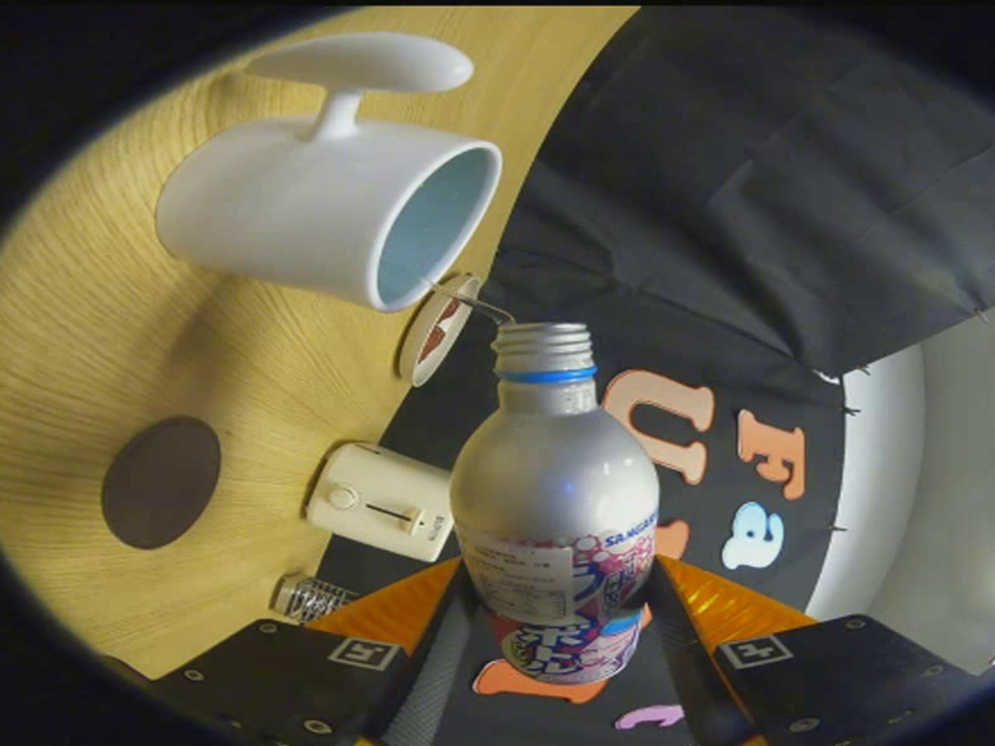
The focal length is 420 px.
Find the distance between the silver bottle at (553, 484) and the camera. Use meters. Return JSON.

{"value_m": 0.101}

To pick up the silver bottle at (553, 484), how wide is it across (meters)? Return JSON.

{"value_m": 0.057}

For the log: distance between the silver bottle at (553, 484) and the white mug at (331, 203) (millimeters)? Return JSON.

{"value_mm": 89}

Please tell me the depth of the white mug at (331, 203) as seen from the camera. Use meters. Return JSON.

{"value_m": 0.066}

